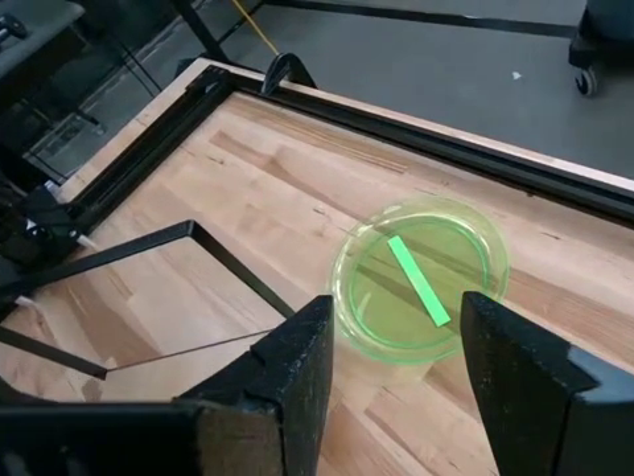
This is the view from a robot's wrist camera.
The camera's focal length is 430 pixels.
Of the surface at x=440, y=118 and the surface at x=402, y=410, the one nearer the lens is the surface at x=402, y=410.
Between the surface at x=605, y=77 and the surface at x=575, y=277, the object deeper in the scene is the surface at x=605, y=77.
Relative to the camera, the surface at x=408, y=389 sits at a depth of 12 inches.
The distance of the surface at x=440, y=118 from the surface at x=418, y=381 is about 61 inches.
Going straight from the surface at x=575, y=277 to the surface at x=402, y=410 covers 6 inches.
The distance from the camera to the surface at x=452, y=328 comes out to 13 inches.
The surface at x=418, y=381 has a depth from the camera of 13 inches.
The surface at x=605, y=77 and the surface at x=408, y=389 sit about 64 inches from each other.
